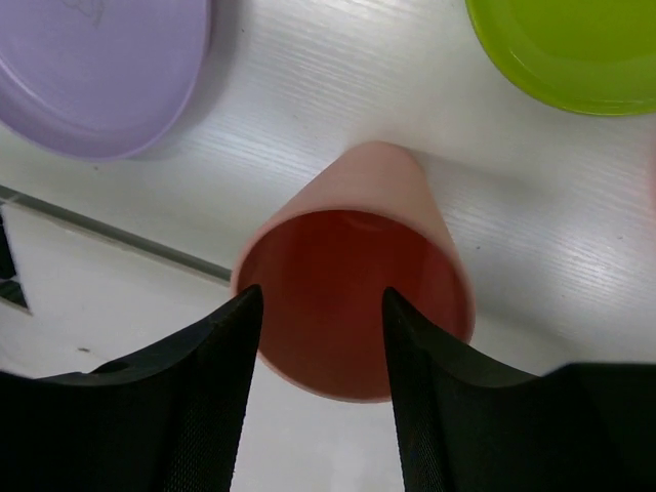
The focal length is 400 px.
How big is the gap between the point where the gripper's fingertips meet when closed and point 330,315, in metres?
0.048

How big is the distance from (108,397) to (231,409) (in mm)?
60

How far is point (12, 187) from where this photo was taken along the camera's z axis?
0.319 metres

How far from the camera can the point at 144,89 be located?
0.254 metres

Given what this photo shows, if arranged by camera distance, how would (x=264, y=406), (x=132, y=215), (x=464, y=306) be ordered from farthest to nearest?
(x=264, y=406) > (x=132, y=215) > (x=464, y=306)

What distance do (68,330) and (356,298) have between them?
0.328 metres

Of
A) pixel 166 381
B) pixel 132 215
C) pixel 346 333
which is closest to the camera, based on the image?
pixel 166 381

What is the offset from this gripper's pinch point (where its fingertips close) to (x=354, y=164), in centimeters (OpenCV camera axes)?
(1.4, -5.6, 3.9)

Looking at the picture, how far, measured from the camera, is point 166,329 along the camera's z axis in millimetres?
352

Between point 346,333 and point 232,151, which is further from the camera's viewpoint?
point 232,151

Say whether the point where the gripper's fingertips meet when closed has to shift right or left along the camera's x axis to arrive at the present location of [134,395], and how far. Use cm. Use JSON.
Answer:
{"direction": "left", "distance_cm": 2.3}

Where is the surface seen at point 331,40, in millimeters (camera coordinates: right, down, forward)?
(-3, -112, 220)

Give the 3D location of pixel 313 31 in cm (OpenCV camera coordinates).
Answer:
(-1.3, -11.7, 22.0)

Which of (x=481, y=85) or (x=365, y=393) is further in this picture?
(x=481, y=85)

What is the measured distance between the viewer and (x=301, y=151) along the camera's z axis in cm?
25.4

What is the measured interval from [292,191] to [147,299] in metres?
0.171

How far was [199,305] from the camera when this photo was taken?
33.0 centimetres

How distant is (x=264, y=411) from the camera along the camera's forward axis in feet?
1.235

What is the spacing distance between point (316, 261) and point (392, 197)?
0.280ft

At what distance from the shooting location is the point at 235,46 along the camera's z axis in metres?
0.233

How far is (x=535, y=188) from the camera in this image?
9.17 inches

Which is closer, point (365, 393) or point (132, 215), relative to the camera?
point (365, 393)

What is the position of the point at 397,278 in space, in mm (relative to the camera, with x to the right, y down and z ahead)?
(33, 19, 220)

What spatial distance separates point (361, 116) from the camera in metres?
0.236

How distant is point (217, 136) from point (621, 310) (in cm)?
28.4

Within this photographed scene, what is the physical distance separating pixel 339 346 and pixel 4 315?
15.69 inches

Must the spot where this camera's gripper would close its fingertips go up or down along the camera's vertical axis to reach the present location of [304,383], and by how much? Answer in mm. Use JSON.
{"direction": "down", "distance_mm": 38}
